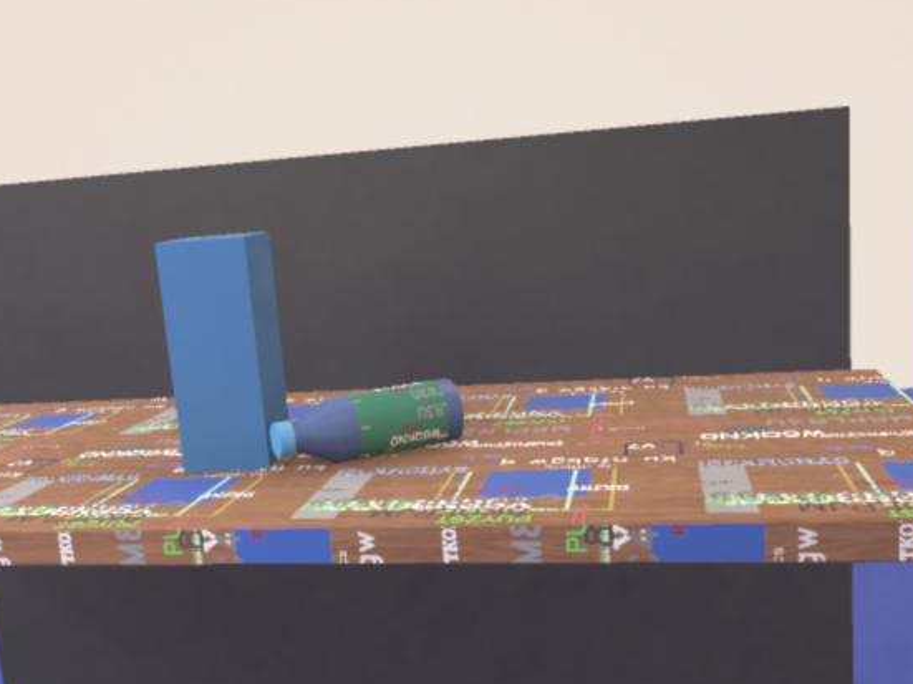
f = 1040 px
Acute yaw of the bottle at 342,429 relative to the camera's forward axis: 64 deg
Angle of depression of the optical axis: 8 deg
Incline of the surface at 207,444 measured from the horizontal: 90 deg
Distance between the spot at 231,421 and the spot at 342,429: 0.10 m
